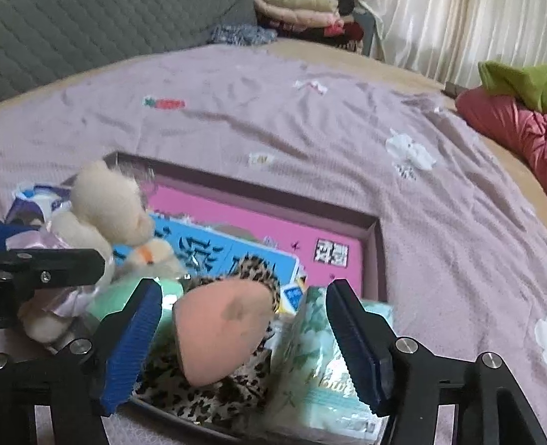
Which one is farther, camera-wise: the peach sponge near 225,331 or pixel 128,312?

peach sponge near 225,331

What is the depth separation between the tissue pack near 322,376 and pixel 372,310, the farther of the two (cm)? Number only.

3.4

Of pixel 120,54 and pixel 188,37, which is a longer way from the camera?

pixel 188,37

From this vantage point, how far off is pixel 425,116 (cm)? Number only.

65.7

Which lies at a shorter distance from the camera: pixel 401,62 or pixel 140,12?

pixel 140,12

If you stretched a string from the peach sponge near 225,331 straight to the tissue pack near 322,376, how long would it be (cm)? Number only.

4.9

